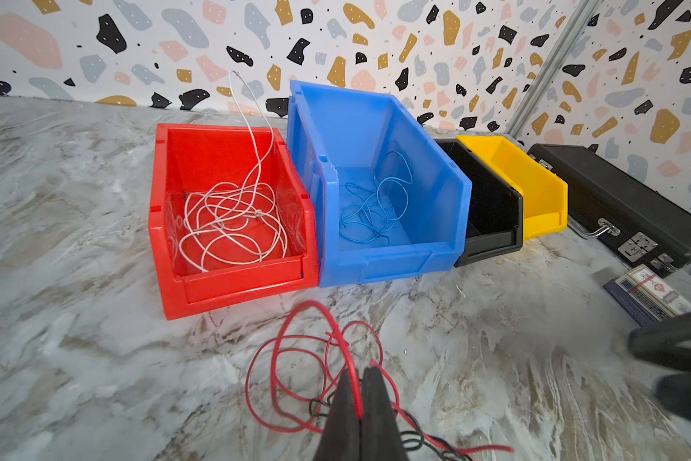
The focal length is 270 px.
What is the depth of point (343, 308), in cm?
27.1
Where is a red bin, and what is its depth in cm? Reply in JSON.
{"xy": [201, 155], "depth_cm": 29.7}
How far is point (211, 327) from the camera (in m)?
0.227
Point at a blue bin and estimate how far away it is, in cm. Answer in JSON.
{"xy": [347, 128], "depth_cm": 39.3}
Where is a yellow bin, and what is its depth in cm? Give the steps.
Location: (542, 189)
Edges: (496, 136), (557, 231)
Apparent size = √((557 − 496)² + (231 − 136)²) = 113 px
Actual size ≈ 18.1 cm
Distance = focal length × actual size / apparent size = 270 × 18.1 / 113 = 43.2 cm
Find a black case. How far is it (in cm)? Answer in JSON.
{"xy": [664, 238], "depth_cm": 41.3}
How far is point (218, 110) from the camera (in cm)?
48.7
